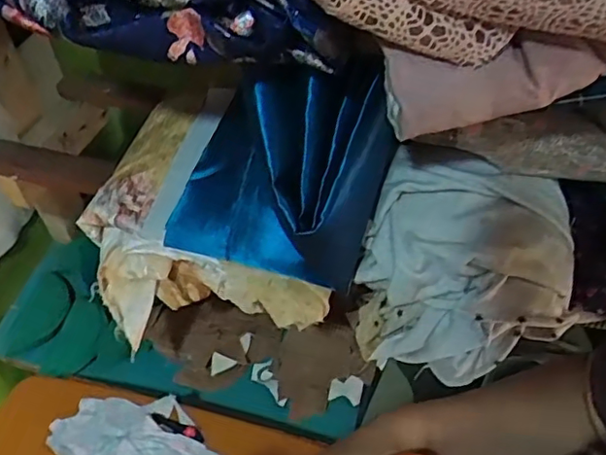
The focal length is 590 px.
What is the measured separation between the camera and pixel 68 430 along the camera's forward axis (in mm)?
625

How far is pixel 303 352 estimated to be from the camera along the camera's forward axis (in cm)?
77.2

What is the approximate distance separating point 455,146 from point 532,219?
90mm

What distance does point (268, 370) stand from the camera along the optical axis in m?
0.77

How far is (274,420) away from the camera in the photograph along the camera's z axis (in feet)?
2.44

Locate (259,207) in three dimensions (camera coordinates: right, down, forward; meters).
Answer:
(-0.040, -0.018, 0.541)

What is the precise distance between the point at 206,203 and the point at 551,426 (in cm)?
34.1

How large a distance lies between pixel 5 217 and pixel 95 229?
0.33 m

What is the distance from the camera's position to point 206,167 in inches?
22.63

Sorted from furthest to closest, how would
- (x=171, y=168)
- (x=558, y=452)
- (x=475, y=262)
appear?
1. (x=171, y=168)
2. (x=475, y=262)
3. (x=558, y=452)

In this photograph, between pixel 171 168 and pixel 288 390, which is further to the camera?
pixel 288 390

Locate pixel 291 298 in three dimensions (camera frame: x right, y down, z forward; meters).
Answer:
(-0.010, 0.065, 0.540)

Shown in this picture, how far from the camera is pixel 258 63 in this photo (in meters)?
0.43

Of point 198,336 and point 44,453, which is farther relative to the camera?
point 198,336

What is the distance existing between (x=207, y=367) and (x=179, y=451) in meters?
0.17

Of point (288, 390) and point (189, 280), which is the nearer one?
point (189, 280)

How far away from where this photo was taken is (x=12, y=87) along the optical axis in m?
0.70

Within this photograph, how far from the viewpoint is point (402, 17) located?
34.3cm

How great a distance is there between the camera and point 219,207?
55.1cm

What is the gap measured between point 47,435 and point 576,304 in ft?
1.79

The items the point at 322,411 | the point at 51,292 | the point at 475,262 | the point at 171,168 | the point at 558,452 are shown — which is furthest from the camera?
the point at 51,292

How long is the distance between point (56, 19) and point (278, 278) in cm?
27.8

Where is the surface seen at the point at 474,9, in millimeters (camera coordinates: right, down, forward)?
(98, -124, 336)
